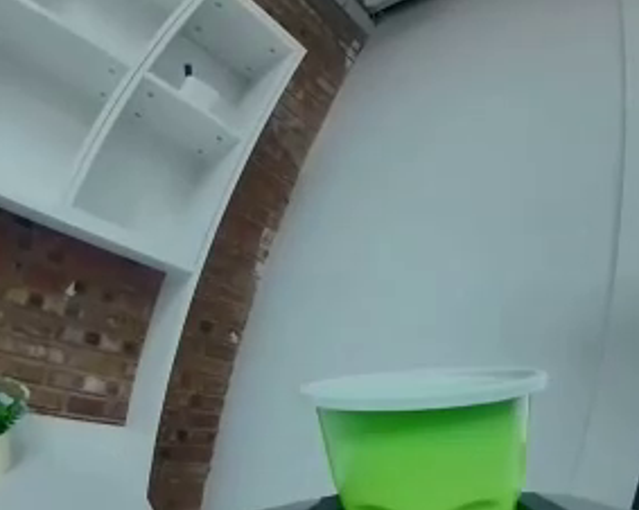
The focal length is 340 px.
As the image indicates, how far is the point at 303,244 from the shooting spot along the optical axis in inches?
44.66

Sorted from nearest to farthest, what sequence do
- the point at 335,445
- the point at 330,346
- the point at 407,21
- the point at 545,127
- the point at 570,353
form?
the point at 335,445, the point at 570,353, the point at 545,127, the point at 330,346, the point at 407,21

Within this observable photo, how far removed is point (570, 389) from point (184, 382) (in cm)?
107.4

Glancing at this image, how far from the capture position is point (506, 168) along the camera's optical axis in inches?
27.44

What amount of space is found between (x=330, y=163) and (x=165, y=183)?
533mm

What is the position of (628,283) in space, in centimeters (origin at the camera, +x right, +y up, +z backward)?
(48.3, -2.0, -39.8)

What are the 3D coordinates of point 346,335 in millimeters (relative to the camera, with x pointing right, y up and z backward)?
(62, -195, -832)

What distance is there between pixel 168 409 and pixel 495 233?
3.474 feet

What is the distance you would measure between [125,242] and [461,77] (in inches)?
38.17

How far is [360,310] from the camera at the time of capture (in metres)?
0.833

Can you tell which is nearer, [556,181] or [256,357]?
[556,181]

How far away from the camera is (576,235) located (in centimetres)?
51.4

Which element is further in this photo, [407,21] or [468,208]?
[407,21]

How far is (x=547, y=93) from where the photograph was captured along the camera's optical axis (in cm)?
70.6

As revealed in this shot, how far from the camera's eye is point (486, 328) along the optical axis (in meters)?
0.571

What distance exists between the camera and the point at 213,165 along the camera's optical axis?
95.2cm

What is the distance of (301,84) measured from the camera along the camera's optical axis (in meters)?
1.363

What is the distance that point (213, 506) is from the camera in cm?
99.5

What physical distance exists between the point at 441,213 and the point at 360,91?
2.614 ft

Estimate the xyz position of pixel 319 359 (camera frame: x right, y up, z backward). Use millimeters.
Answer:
(-8, -267, -868)

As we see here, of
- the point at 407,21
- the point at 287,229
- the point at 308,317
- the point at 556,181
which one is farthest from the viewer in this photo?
the point at 407,21

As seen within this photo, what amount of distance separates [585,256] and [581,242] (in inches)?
1.19

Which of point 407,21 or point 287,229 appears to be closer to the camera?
point 287,229
